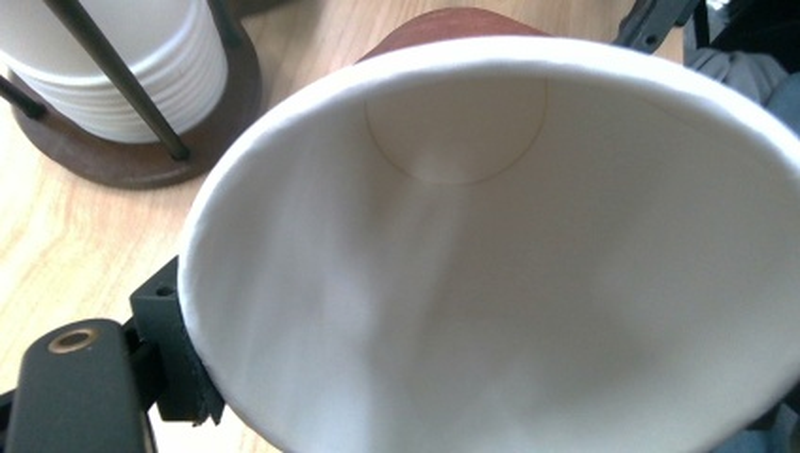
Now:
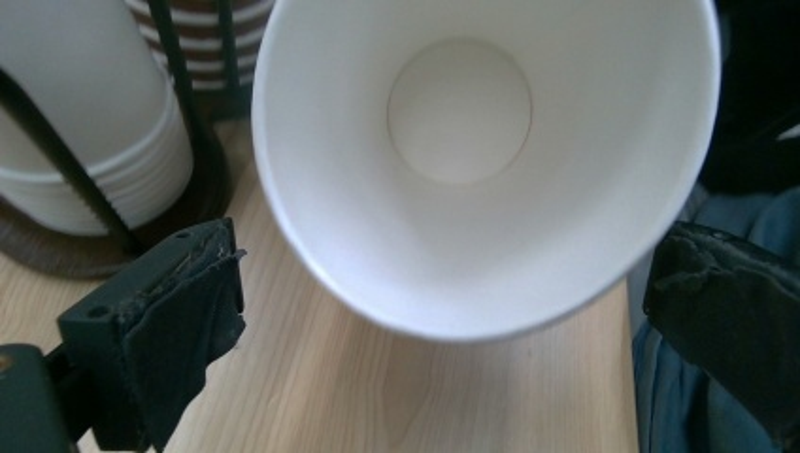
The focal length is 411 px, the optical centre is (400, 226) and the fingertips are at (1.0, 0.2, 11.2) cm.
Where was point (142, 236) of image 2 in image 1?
[188, 142]
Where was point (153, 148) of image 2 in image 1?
[188, 43]
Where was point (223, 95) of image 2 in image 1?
out of view
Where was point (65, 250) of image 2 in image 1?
[118, 159]
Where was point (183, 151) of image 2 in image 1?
[216, 49]
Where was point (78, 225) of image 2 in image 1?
[126, 132]
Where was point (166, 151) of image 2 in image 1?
[201, 48]
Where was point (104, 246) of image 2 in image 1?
[154, 153]
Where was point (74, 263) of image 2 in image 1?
[129, 172]
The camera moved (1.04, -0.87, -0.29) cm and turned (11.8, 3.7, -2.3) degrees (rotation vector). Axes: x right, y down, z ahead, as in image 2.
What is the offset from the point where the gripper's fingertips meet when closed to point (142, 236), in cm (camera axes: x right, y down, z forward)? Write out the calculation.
In image 1: (188, 142)
Lens distortion: small
With the camera's turn undone = (188, 142) rotated by (-11.8, -3.7, 2.3) degrees = (160, 217)
Shift in y = 217 - 236 = -19 px
Pixels from centre = 217 - 226 = -9 px
Depth = (focal length * move down - pixels from centre * move ahead) / shift = (411 * (-0.87) - (-9) * (-0.29)) / (-19) = (-357.57 - 2.61) / (-19) = -360.18 / (-19) = 19.0 cm
Right of the camera = (x - centre x) * depth / focal length = (142 - 400) * 19.0 / 411 = -11.9 cm
Down from the camera = (y - centre y) * depth / focal length = (236 - 226) * 19.0 / 411 = 0.5 cm
From the fingertips = (right, down, depth) - fingertips = (-11.9, 0.5, 19.0) - (1.0, 0.2, 11.2) = (-12.9, 0.3, 7.8) cm
Would the fingertips close on that exact spot? no
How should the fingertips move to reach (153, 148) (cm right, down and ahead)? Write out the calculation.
In image 1: (188, 43)
Lens distortion: small
With the camera's turn undone = (188, 43) rotated by (-11.8, -3.7, 2.3) degrees = (175, 124)
Shift in y = 124 - 148 = -24 px
Pixels from centre = 124 - 226 = -102 px
Depth = (focal length * move down - pixels from centre * move ahead) / shift = (411 * (-0.87) - (-102) * (-0.29)) / (-24) = (-357.57 - 29.58) / (-24) = -387.15 / (-24) = 16.1 cm
Right of the camera = (x - centre x) * depth / focal length = (153 - 400) * 16.1 / 411 = -9.7 cm
Down from the camera = (y - centre y) * depth / focal length = (148 - 226) * 16.1 / 411 = -3.1 cm
From the fingertips = (right, down, depth) - fingertips = (-9.7, -3.1, 16.1) - (1.0, 0.2, 11.2) = (-10.7, -3.3, 4.9) cm
Would the fingertips close on that exact spot? no
